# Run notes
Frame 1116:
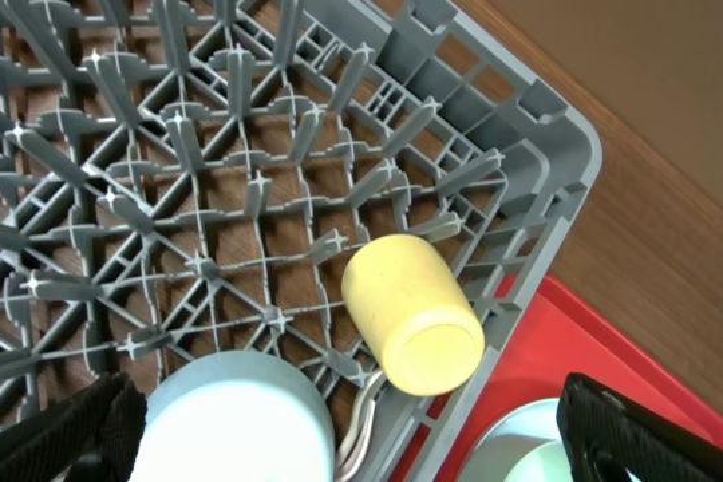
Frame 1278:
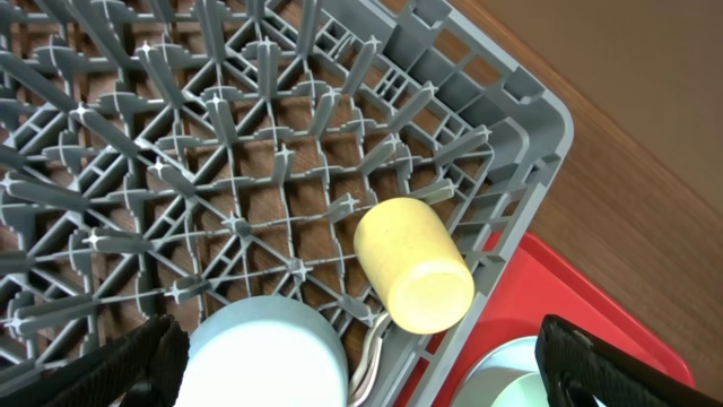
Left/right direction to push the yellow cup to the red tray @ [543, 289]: right.
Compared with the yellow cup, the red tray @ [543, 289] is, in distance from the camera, farther.
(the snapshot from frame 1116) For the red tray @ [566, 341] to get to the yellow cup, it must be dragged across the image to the left.
